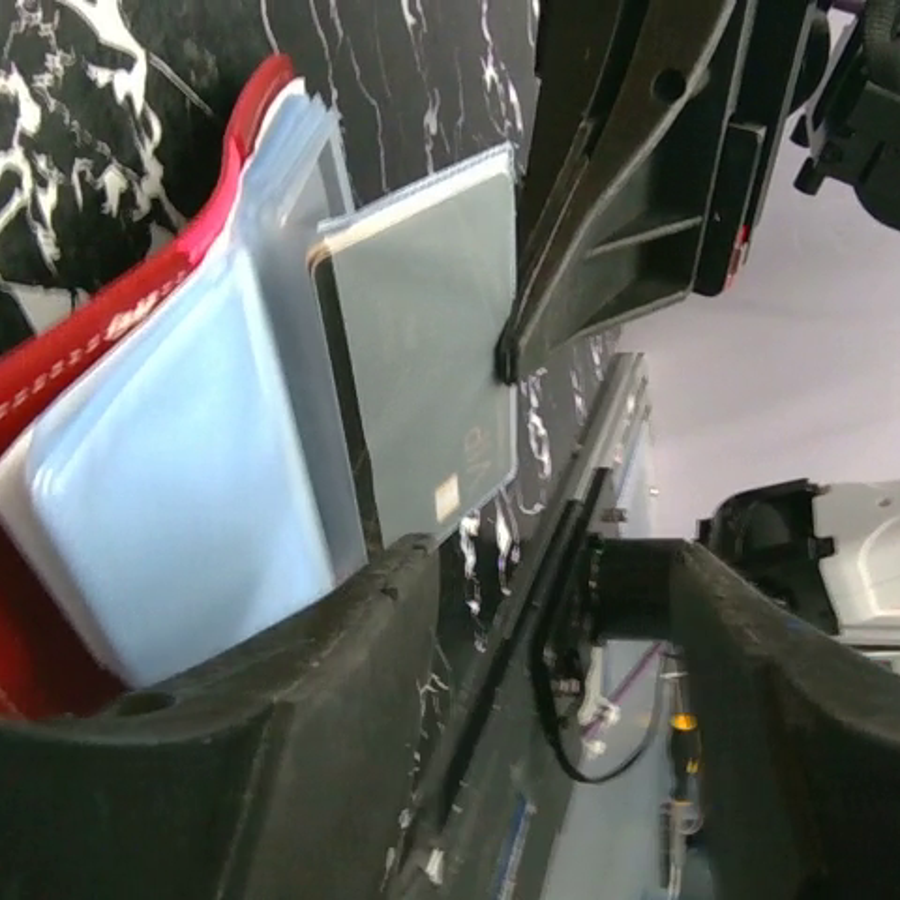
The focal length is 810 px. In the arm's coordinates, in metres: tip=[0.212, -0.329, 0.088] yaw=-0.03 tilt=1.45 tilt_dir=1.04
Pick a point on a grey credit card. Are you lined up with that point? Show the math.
Grey credit card: pixel (409, 261)
Going straight down, the gripper lands at: (183, 558)
Offset right in the image ≈ -0.012 m (measured in the arm's xy plane; from this camera angle, the point appears right of the landing spot)
Offset up in the image ≈ 0.056 m
Image right, in the arm's axes = (cos(yaw), sin(yaw)) = (cos(-0.03), sin(-0.03)) = (1.000, -0.030)
Image up, in the arm's axes = (-sin(yaw), cos(yaw)) = (0.030, 1.000)
Move = offset right × image right + offset up × image up = -0.012 × (1.000, -0.030) + 0.056 × (0.030, 1.000) = (-0.010, 0.056) m
New position = tip + move = (0.212, -0.329) + (-0.010, 0.056) = (0.202, -0.273) m
Distance to move = √((-0.010)² + 0.056²) = 0.057 m
Lined up (within 0.02 m)? 0.057 ≥ 0.02, so no
